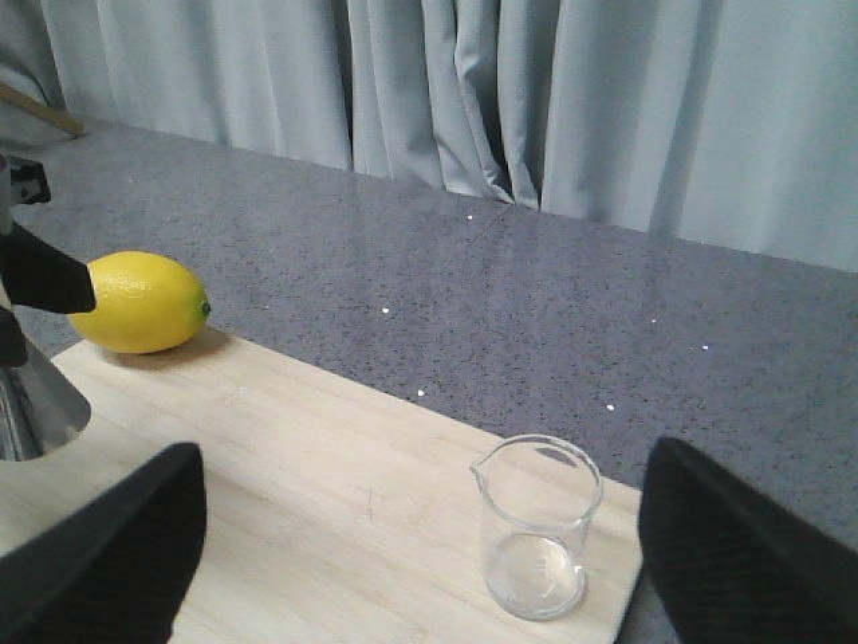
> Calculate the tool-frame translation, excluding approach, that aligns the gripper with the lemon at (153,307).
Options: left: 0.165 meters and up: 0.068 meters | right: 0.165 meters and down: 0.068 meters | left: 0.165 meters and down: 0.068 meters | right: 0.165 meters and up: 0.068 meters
left: 0.165 meters and down: 0.068 meters
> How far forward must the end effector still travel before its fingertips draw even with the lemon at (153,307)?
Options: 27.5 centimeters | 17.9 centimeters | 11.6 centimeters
27.5 centimeters
